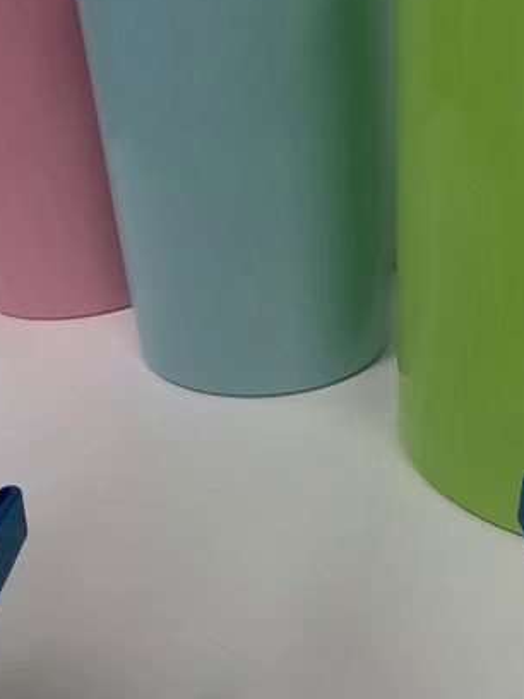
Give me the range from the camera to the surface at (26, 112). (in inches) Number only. 15.2
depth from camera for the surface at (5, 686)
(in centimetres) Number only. 21.1
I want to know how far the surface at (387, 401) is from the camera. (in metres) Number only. 0.339
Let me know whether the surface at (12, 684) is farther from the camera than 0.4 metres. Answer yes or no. No
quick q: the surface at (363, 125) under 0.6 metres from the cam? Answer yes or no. Yes
